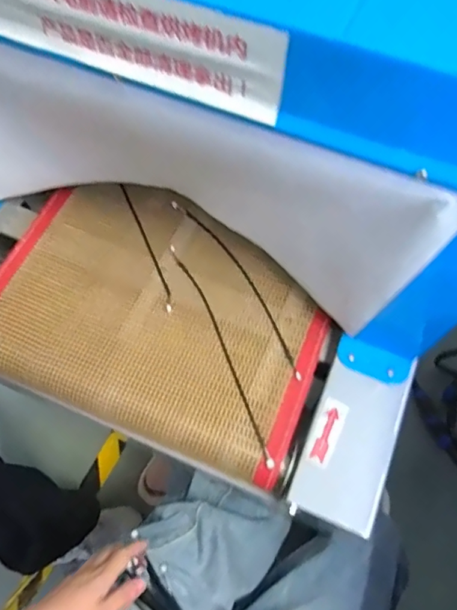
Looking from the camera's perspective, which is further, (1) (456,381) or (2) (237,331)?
(1) (456,381)

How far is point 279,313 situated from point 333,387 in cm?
10.7

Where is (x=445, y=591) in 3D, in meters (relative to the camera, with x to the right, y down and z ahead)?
(0.461, 0.608, 0.999)

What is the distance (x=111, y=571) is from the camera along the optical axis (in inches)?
18.90

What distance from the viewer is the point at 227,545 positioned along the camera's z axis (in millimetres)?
550

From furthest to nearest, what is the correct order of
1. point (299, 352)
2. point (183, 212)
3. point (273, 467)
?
1. point (183, 212)
2. point (299, 352)
3. point (273, 467)

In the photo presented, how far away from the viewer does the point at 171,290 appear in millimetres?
557

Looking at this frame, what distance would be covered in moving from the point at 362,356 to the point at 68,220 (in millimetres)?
391

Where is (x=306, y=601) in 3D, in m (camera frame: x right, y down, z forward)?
(0.087, 0.331, 0.524)

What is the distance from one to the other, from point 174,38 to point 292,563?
57.6 cm

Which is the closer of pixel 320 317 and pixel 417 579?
pixel 320 317

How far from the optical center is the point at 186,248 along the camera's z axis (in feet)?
1.936

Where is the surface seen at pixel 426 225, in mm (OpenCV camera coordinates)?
(139, -55, 330)

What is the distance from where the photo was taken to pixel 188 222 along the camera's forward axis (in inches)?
23.77

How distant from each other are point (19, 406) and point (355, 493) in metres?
0.923

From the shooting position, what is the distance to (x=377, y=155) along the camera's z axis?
0.998 feet

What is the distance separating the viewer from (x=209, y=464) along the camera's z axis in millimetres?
504

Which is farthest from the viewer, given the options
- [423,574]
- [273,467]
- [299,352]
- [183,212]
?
[423,574]

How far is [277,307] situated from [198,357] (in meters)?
0.111

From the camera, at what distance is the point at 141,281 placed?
22.36 inches

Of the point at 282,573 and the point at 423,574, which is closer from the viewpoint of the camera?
the point at 282,573

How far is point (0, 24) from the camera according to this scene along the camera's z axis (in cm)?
33.0

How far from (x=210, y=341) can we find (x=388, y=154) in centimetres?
30.0
